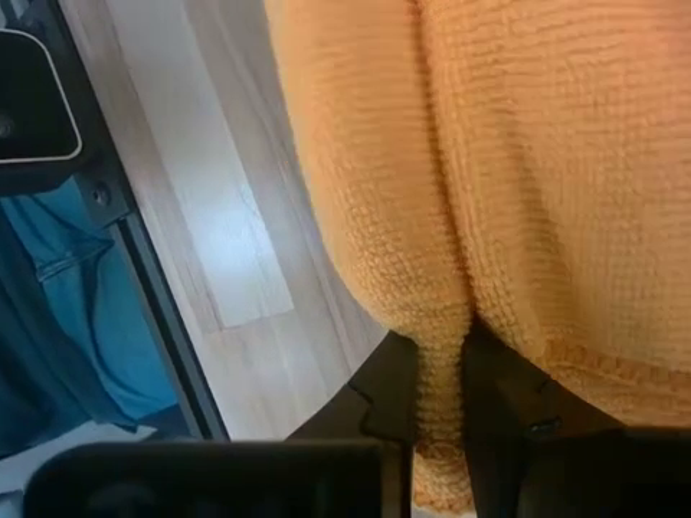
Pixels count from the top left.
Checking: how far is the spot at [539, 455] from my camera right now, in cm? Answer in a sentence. It's roughly 6.0 centimetres from the lens.
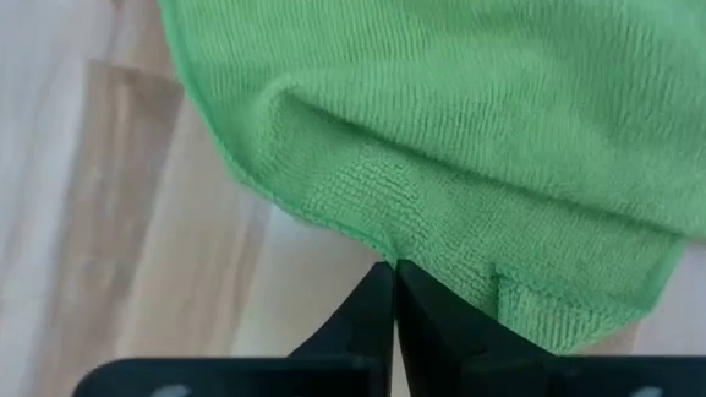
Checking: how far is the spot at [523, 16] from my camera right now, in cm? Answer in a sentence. It's roughly 12.3 centimetres from the lens.
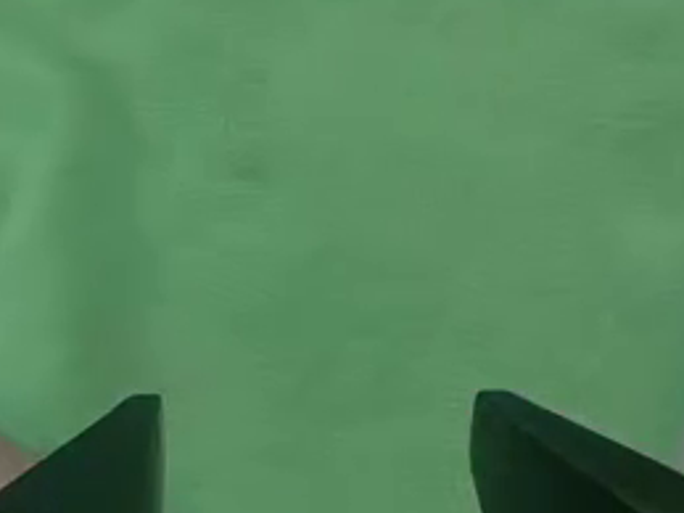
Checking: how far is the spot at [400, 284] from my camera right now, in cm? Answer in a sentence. It's roughly 16.8 centimetres from the lens.
